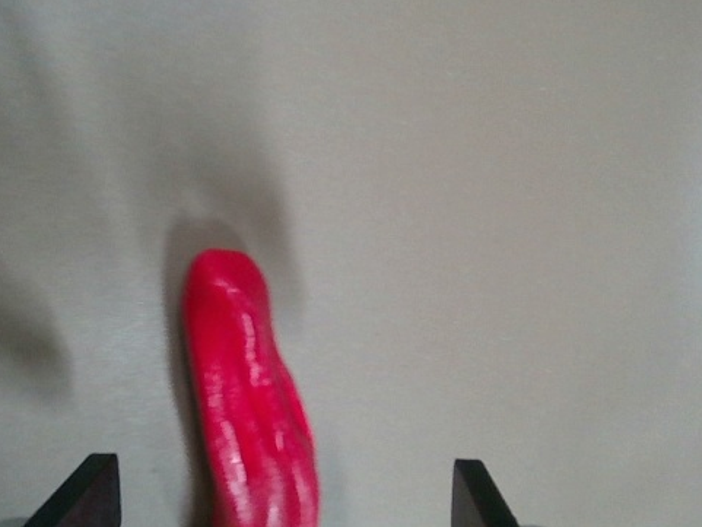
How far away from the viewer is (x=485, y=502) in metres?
0.125

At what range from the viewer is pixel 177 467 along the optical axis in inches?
7.50

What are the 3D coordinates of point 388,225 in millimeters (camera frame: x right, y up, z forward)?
(13, 13, 203)

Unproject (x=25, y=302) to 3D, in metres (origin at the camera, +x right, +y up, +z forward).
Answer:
(-0.091, -0.011, 0.152)

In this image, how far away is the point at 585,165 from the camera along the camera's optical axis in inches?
9.53

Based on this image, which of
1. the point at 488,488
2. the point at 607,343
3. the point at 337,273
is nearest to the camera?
the point at 488,488

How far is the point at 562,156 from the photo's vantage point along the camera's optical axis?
0.770 feet

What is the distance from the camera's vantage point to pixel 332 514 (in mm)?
231

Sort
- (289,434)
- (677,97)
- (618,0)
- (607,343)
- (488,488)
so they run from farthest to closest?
(607,343) → (677,97) → (618,0) → (289,434) → (488,488)

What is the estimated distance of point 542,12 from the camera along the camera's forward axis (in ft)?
0.686

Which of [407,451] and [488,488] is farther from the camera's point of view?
[407,451]

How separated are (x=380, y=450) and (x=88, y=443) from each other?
115mm

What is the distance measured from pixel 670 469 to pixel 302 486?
0.281 m

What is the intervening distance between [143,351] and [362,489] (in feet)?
0.378

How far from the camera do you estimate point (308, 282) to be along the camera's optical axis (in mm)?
195

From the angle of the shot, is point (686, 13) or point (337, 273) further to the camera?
point (686, 13)

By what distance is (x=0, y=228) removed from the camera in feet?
0.474

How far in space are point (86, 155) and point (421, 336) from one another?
13.8 cm

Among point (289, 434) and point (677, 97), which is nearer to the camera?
point (289, 434)

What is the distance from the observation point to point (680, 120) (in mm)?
263

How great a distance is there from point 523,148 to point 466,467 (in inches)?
5.16

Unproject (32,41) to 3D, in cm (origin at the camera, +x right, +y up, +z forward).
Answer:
(-7.9, 5.5, 13.7)
